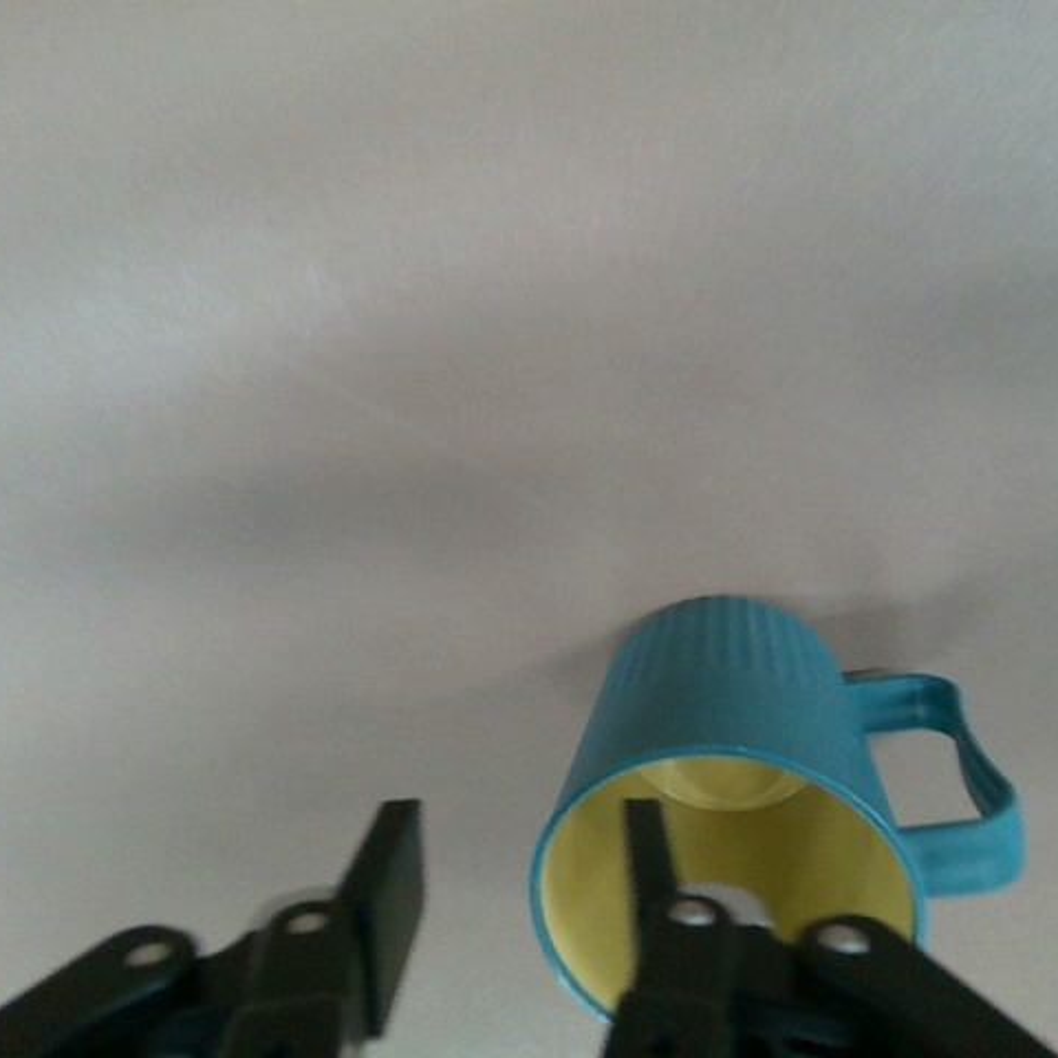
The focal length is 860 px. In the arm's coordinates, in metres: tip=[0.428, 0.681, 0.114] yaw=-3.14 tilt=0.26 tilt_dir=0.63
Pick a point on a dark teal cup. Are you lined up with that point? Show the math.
Dark teal cup: at (730, 717)
Spot straight below the gripper: (614, 626)
Gap right in the picture ≈ 0.038 m
Gap up in the picture ≈ 0.010 m (as if seen from straight overhead; perspective puts the point's pixel below the landing spot)
Picture right, in the arm's axes = (cos(yaw), sin(yaw)) = (cos(-3.14), sin(-3.14)) = (-1.000, -0.002)
Picture up, in the arm's axes = (-sin(yaw), cos(yaw)) = (0.002, -1.000)
Move = gap right * picture right + gap up * picture up = 0.038 * (-1.000, -0.002) + 0.010 * (0.002, -1.000) = (-0.038, -0.010) m
Goal = tip + move = (0.428, 0.681) + (-0.038, -0.010) = (0.390, 0.671) m
Distance to move = sqrt((-0.038)^2 + (-0.010)^2) = 0.039 m
Lined up (within 0.02 m)? 0.039 >= 0.02, so no
